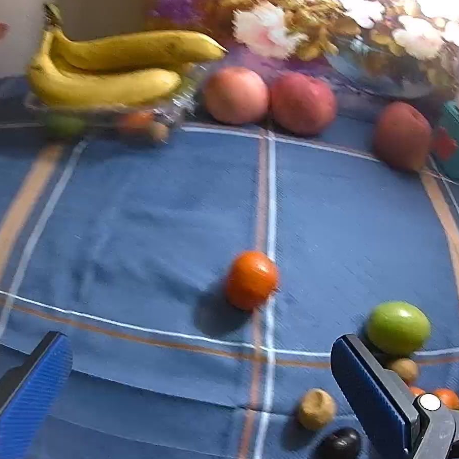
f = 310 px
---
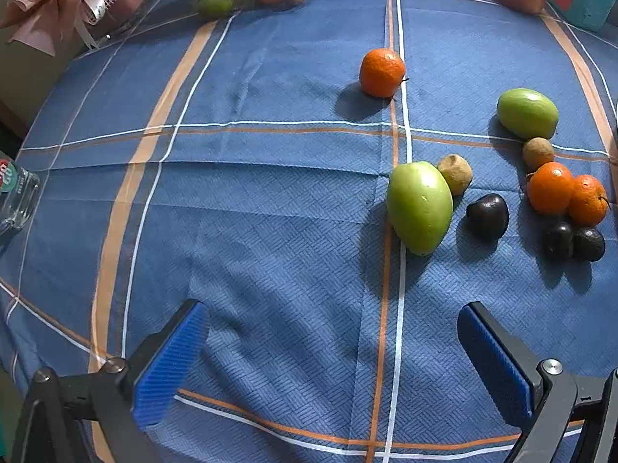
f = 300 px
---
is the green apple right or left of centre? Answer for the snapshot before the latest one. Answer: Right
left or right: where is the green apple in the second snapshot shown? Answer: Right
